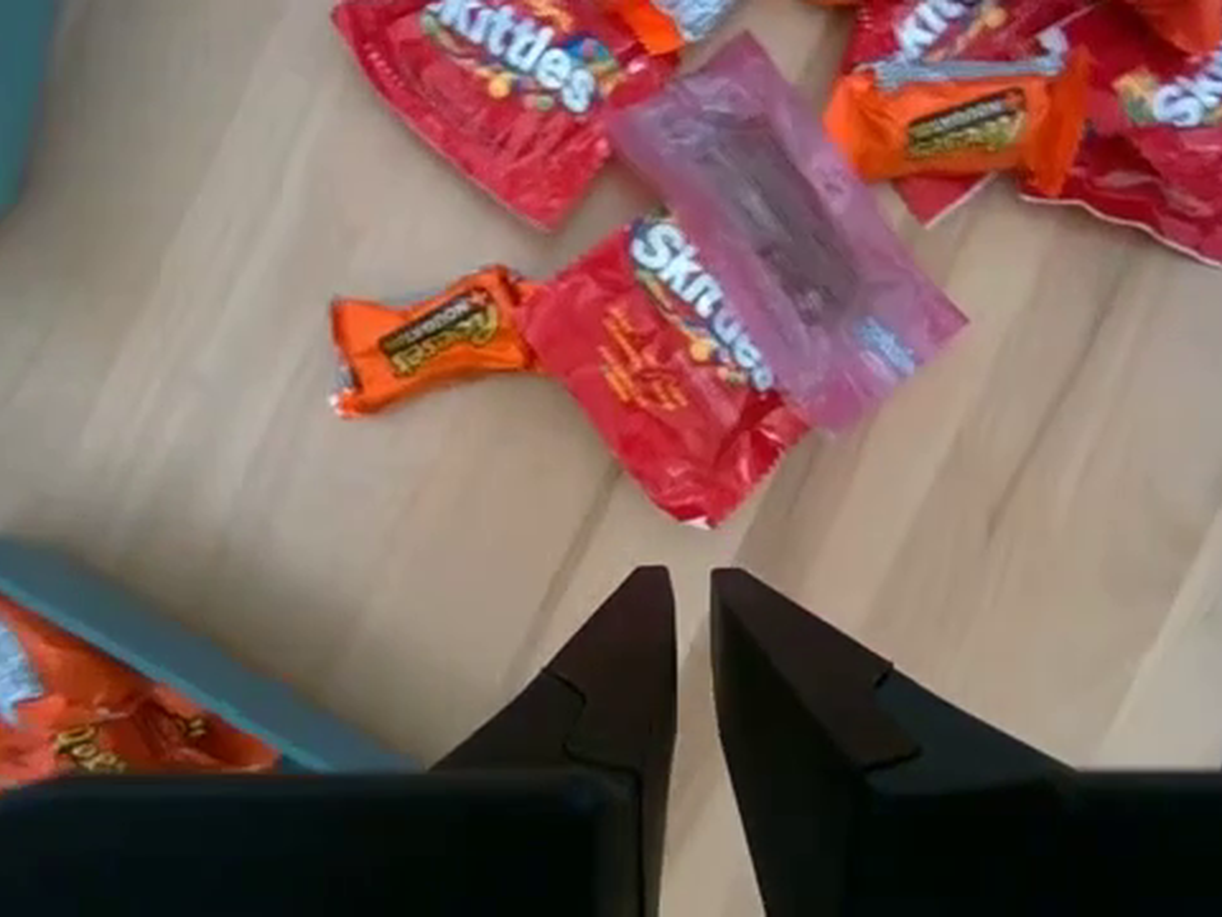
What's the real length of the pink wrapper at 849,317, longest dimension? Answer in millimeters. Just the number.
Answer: 109
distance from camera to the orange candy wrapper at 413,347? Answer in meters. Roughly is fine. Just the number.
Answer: 0.22
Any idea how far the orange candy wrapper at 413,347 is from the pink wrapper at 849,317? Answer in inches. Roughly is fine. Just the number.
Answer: 5
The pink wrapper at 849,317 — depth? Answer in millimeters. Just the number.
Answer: 243
